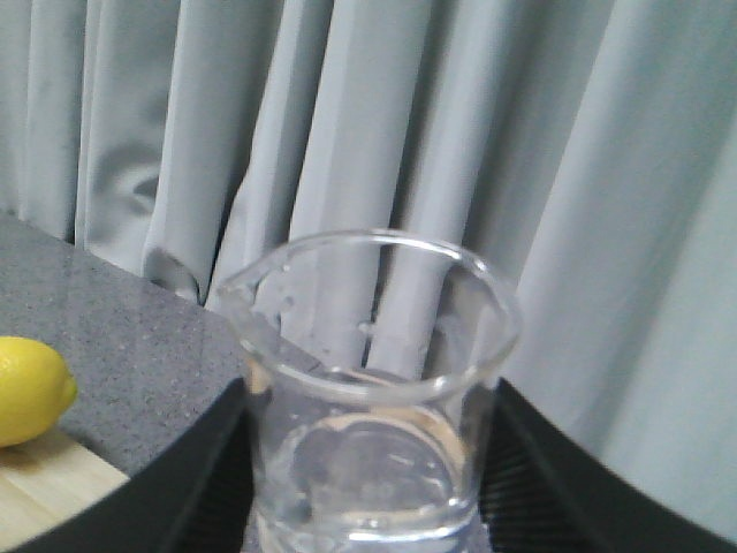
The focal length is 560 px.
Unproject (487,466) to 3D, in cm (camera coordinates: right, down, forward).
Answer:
(2.1, 3.7, 10.4)

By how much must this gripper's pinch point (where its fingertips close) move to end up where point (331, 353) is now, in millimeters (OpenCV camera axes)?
(-10, -13, 3)

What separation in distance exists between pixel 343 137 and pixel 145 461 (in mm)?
303

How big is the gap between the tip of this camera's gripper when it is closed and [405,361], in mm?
15

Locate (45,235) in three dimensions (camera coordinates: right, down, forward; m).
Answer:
(-0.412, -0.036, 0.717)

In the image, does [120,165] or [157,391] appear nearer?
[157,391]

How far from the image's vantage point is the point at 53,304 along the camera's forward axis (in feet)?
1.854

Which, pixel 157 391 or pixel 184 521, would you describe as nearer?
pixel 184 521

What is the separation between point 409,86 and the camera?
19.59 inches

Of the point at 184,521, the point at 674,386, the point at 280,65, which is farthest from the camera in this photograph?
the point at 280,65

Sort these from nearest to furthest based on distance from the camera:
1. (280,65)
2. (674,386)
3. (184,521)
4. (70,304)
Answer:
(184,521) → (674,386) → (280,65) → (70,304)

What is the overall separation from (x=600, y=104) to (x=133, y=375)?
0.433 metres

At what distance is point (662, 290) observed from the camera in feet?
1.501

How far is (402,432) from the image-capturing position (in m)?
0.087

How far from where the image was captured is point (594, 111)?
0.415 m

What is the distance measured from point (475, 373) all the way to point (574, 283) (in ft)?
1.304

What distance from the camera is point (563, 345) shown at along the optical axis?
471 millimetres

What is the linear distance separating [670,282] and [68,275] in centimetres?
60.3

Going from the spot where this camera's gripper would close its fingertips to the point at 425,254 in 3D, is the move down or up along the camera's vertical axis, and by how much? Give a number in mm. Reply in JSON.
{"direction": "up", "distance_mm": 34}

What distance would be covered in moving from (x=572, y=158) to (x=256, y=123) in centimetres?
34.1

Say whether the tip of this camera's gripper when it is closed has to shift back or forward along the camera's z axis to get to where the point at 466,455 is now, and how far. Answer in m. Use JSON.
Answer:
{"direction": "back", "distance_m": 0.025}

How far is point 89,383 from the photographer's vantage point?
0.461 meters

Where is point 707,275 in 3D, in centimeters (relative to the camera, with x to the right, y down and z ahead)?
(25.8, 0.9, 43.9)

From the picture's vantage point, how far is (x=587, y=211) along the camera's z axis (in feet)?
1.434

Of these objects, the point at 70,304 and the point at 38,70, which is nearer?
the point at 70,304

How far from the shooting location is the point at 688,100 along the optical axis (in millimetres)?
415

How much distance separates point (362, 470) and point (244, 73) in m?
0.559
